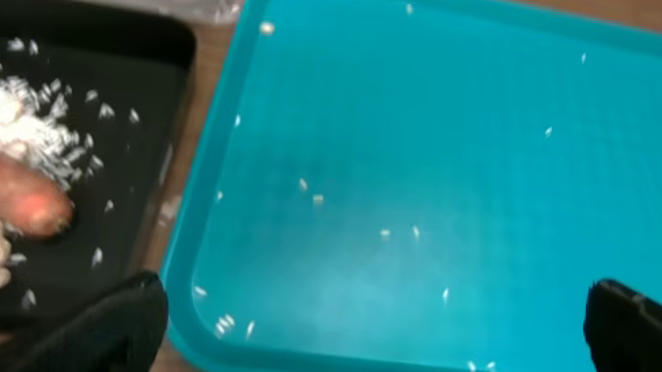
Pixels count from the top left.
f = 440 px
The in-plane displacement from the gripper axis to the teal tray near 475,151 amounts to 7.0 centimetres to the right and 7.4 centimetres down.
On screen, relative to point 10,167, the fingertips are lower.
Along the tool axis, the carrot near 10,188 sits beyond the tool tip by 11.7 centimetres.
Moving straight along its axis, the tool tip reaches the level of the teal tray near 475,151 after 21.1 centimetres.
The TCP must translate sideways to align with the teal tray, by 7.0 centimetres to the right.
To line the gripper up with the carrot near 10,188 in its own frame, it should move 18.6 centimetres to the left and 4.7 centimetres down.
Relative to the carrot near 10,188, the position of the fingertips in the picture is lower.
